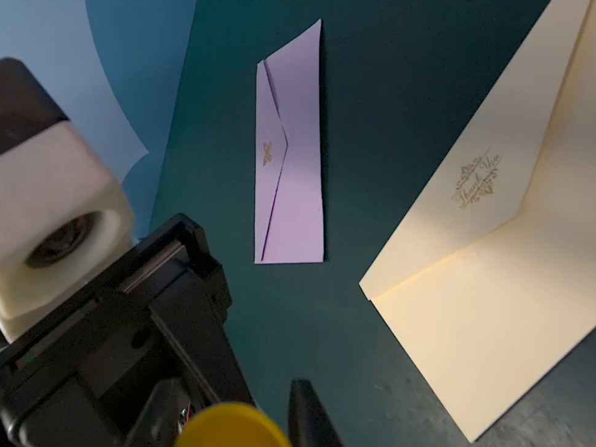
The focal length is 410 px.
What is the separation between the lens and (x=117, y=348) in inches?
5.66

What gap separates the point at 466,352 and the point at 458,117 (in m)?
0.134

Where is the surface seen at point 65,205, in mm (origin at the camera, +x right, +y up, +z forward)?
(-52, 4, 84)

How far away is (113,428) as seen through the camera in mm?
134

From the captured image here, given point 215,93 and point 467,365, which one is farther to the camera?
point 215,93

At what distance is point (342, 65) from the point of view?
36.9cm

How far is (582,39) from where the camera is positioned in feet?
0.769

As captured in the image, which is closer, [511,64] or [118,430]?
[118,430]

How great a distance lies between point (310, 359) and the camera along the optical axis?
0.372 meters

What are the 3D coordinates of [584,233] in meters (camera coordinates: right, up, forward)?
(0.134, -0.002, 0.231)

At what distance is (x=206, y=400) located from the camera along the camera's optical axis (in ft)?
0.489

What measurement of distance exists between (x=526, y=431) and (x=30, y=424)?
234mm

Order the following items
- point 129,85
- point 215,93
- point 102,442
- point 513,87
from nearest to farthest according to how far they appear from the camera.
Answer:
1. point 102,442
2. point 513,87
3. point 215,93
4. point 129,85

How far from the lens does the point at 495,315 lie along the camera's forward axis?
0.260 metres

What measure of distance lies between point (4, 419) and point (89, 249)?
6.7cm

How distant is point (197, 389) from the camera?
15.1 centimetres

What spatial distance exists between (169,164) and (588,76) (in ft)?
1.916

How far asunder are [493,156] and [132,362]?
22.5 centimetres

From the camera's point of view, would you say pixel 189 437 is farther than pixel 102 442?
No

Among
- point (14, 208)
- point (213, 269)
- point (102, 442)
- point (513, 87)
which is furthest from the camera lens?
point (513, 87)

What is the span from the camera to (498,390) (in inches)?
10.12

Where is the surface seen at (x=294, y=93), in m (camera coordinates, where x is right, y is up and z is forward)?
(-0.006, 0.127, 0.420)

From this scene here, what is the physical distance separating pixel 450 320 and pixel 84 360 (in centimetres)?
21.7
